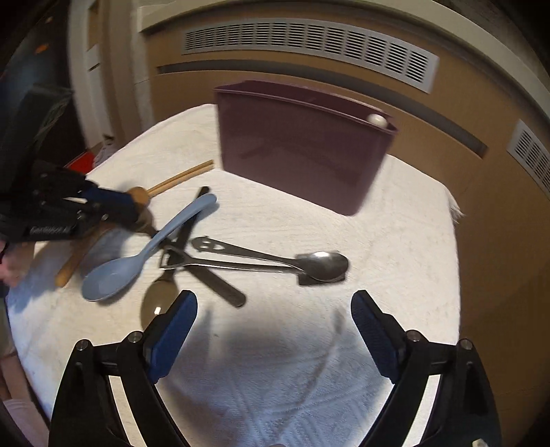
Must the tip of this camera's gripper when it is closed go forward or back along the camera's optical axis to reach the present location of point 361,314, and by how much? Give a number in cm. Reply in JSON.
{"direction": "back", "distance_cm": 3.3}

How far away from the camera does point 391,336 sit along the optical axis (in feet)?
0.223

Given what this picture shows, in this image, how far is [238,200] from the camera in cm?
22.2

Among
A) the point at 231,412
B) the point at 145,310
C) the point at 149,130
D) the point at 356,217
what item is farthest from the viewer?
the point at 149,130

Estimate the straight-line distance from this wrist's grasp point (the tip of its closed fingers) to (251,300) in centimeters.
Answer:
3.3

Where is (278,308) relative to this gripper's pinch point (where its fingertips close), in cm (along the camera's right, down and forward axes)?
(0.3, 1.9, 2.1)

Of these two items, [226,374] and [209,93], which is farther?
[209,93]

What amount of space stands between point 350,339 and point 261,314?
0.070 metres

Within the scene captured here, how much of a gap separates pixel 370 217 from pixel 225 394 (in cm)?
21.9

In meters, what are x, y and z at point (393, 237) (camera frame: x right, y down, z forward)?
(0.130, 0.004, 0.205)

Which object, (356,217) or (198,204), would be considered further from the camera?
(356,217)

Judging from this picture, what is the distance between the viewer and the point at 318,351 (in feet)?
0.427

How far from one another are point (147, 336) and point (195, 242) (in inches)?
4.79

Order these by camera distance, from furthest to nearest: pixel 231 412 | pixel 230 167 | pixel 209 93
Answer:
pixel 209 93 > pixel 230 167 > pixel 231 412

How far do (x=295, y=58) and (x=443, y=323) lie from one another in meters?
0.471

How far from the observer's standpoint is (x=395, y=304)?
0.155 m

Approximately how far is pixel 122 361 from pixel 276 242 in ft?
0.507

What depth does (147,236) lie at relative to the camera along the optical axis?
18.2 centimetres

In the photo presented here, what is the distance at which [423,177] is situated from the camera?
1.009 ft

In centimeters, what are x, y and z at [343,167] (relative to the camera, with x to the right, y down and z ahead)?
(6.5, -6.1, 18.2)

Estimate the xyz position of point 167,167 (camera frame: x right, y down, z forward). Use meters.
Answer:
(-0.147, -0.091, 0.257)

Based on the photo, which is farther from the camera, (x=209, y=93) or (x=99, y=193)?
(x=209, y=93)

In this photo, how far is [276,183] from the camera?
232 mm

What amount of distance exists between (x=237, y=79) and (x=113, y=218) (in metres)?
0.425

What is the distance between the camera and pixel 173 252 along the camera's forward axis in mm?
173

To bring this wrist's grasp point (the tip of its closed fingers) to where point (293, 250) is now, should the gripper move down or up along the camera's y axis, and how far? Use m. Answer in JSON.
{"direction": "up", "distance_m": 0.022}

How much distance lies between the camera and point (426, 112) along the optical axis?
25.7 cm
